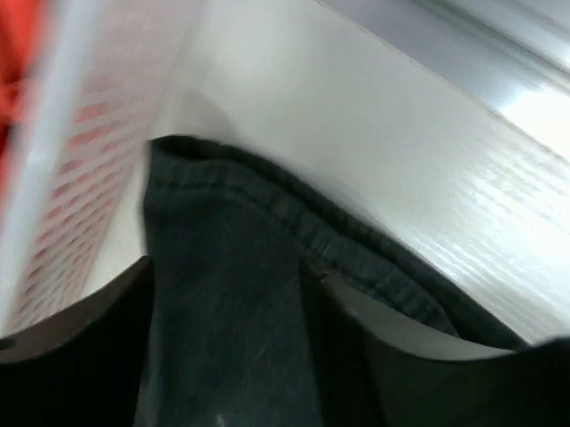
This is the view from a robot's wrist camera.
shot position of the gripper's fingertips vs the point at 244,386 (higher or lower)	Higher.
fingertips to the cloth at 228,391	9.8 cm.
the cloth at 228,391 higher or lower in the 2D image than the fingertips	Lower.
